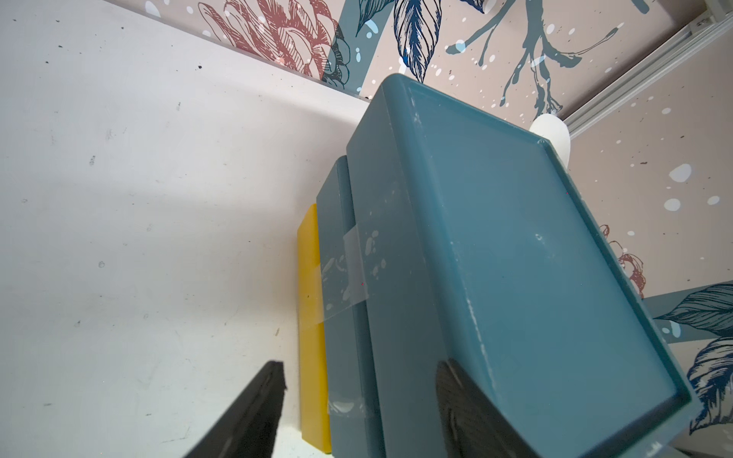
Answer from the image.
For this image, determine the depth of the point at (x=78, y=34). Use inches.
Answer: The depth is 12.7 inches.
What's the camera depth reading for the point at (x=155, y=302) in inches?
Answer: Depth: 9.5 inches.
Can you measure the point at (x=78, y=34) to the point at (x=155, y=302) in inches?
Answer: My estimate is 13.7 inches.
